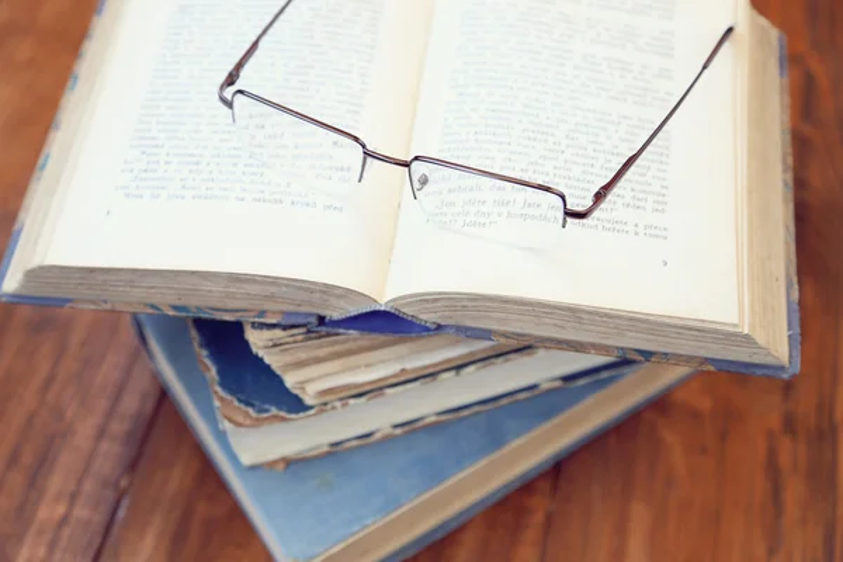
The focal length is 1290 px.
- the glasses lens at pixel (486, 205) z-depth: 43.4 centimetres
- distance between pixel (684, 3) and the glasses nose bridge at pixel (382, 159): 13.4 centimetres
- deeper object, pixel (101, 425) vs the glasses nose bridge at pixel (382, 159): Pixel (101, 425)
- distance the glasses lens at pixel (486, 205) to the glasses temple arm at pixel (647, 142): 6.2 centimetres
- the glasses temple arm at pixel (647, 142) depth: 44.8 centimetres
- measured distance pixel (101, 425) to pixel (363, 177): 16.0 centimetres
